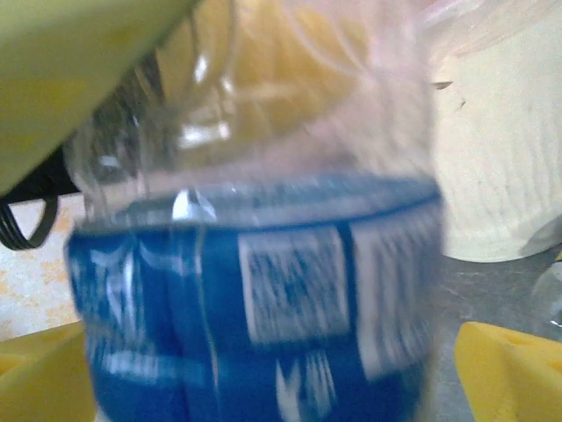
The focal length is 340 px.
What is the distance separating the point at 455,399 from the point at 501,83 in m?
0.289

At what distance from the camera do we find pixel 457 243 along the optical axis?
14.64 inches

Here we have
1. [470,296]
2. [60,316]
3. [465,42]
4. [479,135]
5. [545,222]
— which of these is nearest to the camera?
[465,42]

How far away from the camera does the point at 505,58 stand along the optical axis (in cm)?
20.1

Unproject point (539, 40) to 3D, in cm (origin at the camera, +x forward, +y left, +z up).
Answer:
(19.8, -14.8, 9.7)

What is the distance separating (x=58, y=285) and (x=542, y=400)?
70.0 cm

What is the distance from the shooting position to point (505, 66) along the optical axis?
0.205m

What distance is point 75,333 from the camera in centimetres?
8.1

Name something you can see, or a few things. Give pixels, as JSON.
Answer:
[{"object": "smeared blue label", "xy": [263, 308]}]

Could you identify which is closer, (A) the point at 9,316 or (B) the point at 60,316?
(A) the point at 9,316

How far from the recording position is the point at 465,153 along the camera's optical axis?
0.259 meters

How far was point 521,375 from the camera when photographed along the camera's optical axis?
70 mm

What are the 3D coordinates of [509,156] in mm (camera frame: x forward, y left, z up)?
(261, -173, 40)

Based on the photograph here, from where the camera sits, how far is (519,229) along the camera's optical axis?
32.9 centimetres

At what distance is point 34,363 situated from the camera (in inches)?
2.62

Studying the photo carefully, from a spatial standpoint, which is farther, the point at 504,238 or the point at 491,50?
the point at 504,238

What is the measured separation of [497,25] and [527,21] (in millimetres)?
18
